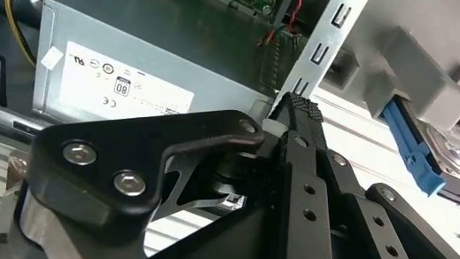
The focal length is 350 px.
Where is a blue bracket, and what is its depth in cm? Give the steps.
Pixel: (414, 152)
Edges: (400, 153), (423, 142)
Size in pixels = sqrt((423 - 400)**2 + (153 - 142)**2) = 25 px
Real size ~ 2.1 cm
Depth = focal length * real size / size in pixels = 350 * 2.1 / 25 = 29.4 cm
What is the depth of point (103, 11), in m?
0.206
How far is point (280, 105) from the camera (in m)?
0.165
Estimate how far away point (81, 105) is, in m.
0.224
